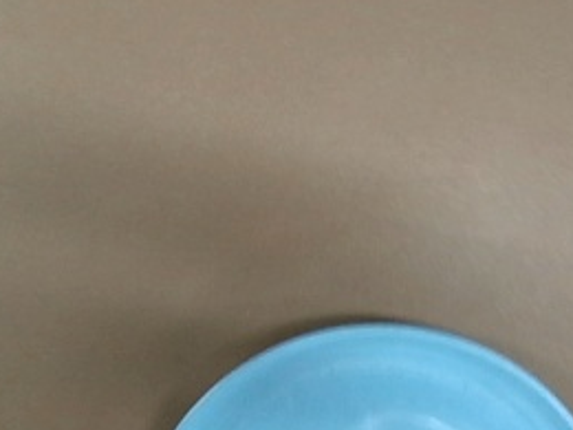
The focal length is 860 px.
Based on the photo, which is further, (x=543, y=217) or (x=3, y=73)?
(x=3, y=73)

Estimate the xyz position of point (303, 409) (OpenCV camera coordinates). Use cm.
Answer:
(0.7, 8.1, 35.1)

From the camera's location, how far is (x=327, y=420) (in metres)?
0.35

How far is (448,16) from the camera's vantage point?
1.167 ft

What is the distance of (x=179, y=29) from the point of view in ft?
1.21

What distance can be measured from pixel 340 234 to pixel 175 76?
0.312 ft

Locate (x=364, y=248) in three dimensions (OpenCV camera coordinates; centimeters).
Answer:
(3.3, 1.4, 35.9)

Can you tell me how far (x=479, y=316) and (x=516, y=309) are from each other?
0.02 m

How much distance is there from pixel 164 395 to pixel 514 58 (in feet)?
0.67

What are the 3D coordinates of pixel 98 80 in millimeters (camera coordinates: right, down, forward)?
(-77, -55, 371)

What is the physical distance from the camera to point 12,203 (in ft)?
1.23

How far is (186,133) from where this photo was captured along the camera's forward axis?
14.46 inches

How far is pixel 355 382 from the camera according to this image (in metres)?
0.35

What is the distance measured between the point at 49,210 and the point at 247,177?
8.5 cm

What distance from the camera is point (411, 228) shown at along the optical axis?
0.36 metres

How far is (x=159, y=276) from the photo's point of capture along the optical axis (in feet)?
1.21

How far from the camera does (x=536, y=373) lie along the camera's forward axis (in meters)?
0.35

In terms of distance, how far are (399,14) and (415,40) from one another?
0.01m

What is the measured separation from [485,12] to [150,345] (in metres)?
0.20
